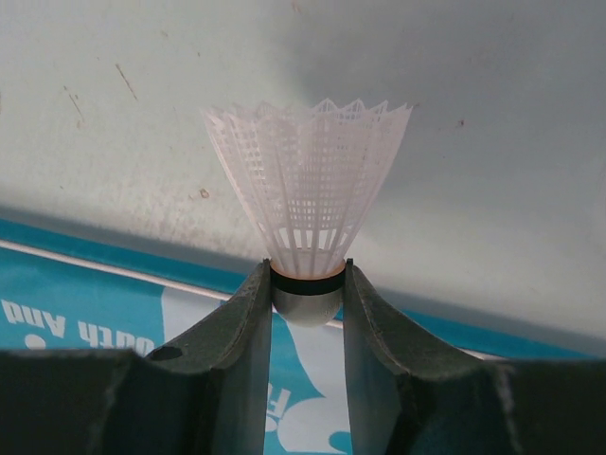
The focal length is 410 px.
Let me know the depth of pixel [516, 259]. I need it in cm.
17.2 cm.
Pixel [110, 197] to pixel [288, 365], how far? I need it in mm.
118 mm.
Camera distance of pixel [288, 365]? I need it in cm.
19.6 cm.
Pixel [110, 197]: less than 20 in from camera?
Yes.
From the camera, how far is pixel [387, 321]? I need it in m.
0.093 m.
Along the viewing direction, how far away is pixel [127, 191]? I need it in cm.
19.5 cm.
